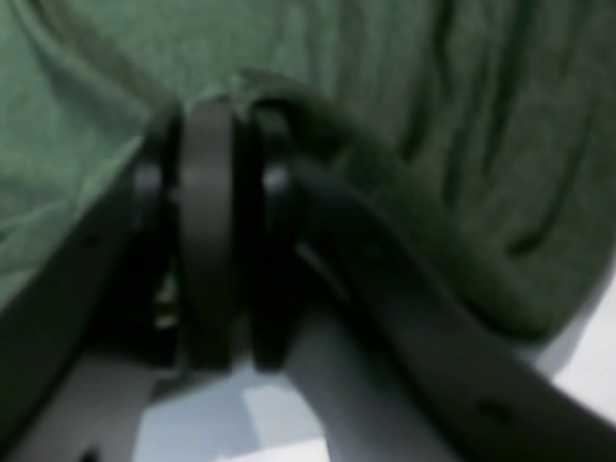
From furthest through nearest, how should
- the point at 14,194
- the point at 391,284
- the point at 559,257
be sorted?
the point at 14,194
the point at 559,257
the point at 391,284

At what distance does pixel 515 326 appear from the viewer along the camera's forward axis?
17.4 centimetres

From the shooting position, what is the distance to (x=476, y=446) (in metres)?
0.056

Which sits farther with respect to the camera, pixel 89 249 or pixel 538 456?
pixel 89 249

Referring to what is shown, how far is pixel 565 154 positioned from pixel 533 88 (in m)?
0.024

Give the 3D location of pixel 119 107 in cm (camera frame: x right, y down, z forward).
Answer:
(-7.2, -4.7, 23.8)

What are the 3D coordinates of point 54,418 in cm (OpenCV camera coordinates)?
(-2.4, 1.8, 6.0)

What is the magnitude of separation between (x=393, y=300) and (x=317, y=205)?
0.020 m

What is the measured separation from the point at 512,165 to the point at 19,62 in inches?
8.47

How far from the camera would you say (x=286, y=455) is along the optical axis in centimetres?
20.6

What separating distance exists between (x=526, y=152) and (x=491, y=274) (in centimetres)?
3.9

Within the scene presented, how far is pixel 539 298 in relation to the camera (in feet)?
0.577

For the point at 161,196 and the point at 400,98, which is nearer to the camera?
the point at 161,196

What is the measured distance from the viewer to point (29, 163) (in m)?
0.253

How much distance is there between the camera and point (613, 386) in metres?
0.180

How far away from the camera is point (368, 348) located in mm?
72

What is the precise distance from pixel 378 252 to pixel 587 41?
0.150 meters

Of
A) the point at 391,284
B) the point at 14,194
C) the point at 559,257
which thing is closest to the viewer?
the point at 391,284

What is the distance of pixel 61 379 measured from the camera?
0.203ft

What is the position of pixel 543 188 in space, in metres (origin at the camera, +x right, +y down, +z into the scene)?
(0.065, -0.012, 0.183)

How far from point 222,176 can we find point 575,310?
0.124m

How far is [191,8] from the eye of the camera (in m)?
0.247

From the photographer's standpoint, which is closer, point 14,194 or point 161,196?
point 161,196
